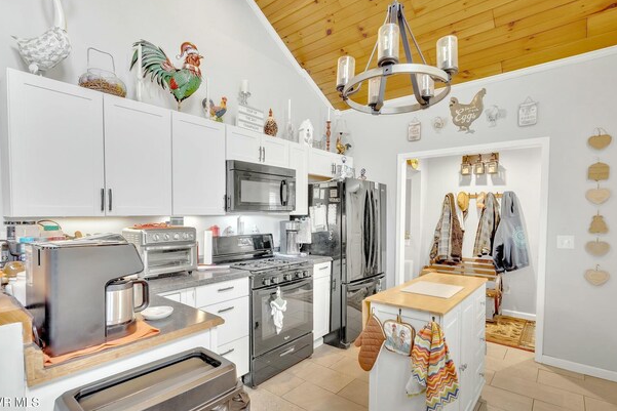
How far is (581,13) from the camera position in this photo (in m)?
2.47

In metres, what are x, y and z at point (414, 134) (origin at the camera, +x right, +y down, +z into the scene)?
(1.25, -0.84, 3.69)

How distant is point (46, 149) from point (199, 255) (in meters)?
1.36

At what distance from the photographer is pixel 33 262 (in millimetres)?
1033

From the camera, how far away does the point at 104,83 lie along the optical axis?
2048 mm

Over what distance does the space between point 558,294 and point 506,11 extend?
101 inches

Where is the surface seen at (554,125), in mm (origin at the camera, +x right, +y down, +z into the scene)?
(2289, -745, 2879)

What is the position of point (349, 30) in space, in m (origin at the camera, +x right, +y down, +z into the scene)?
(0.42, -1.81, 3.22)

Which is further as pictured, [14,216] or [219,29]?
[219,29]

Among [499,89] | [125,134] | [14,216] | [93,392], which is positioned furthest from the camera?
[499,89]

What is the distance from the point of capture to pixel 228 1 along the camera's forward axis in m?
3.17

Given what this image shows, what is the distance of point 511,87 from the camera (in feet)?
10.1

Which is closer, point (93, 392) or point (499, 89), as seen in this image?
point (93, 392)

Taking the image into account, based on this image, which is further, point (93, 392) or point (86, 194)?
point (86, 194)

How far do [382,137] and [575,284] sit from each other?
2.44 metres

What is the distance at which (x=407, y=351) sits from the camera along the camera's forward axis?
168cm

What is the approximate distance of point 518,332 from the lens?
12.1 feet

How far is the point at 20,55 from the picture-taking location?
198 cm

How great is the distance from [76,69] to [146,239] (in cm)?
127

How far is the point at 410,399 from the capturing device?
5.65ft

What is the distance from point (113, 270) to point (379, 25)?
10.3ft

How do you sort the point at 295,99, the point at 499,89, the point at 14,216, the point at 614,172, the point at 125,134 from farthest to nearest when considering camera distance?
the point at 295,99, the point at 499,89, the point at 614,172, the point at 125,134, the point at 14,216

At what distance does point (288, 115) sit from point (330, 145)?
0.90 metres
